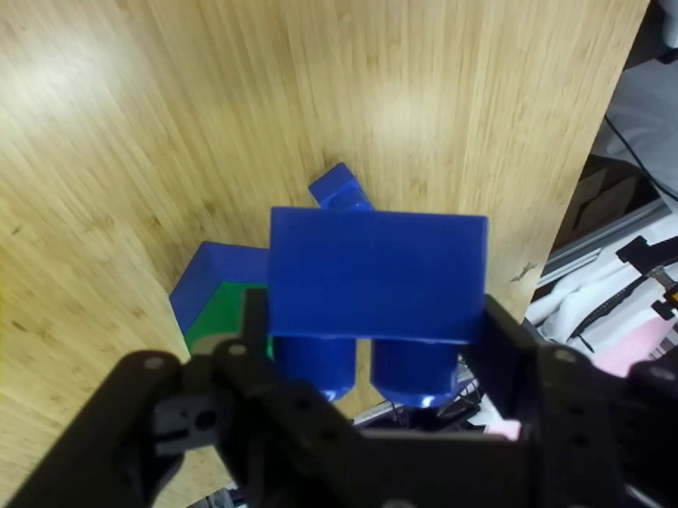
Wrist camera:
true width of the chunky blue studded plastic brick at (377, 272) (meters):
0.036
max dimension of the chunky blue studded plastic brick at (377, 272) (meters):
0.061
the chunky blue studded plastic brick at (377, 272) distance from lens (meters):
0.147
